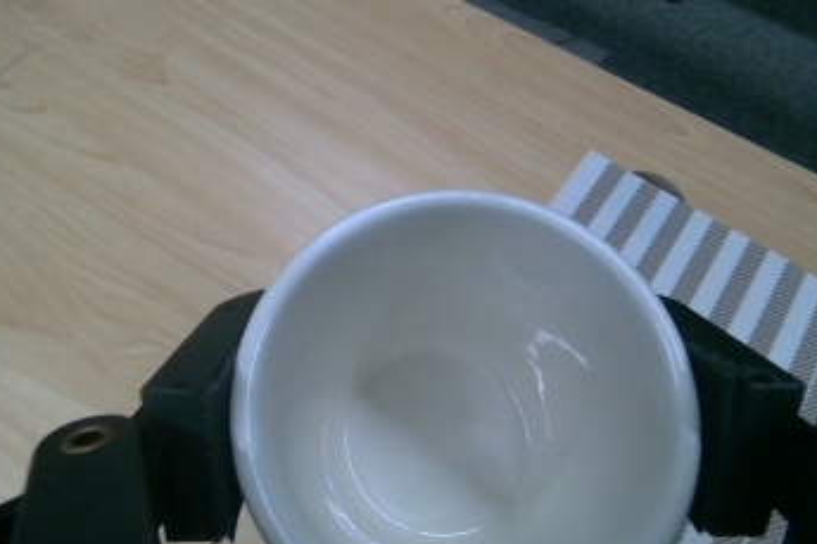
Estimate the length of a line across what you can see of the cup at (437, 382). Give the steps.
Actual span ≈ 6.4 cm
Endpoints: (236, 382), (692, 382)
Span in pixels = 692 − 236 = 456 px
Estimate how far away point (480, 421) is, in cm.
9.3
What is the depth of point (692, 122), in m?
0.334
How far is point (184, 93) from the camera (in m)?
0.333
